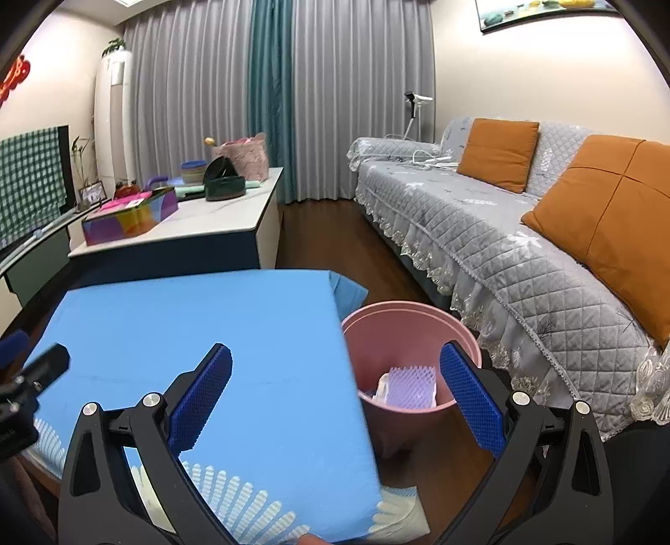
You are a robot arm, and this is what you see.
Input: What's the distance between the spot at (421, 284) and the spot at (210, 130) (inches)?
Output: 84.0 in
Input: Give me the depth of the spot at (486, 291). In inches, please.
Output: Around 21.3 in.
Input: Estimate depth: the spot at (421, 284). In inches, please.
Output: Around 36.5 in.
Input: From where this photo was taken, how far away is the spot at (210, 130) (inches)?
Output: Estimated at 71.6 in.
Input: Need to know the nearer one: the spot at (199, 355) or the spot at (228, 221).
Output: The spot at (199, 355) is nearer the lens.
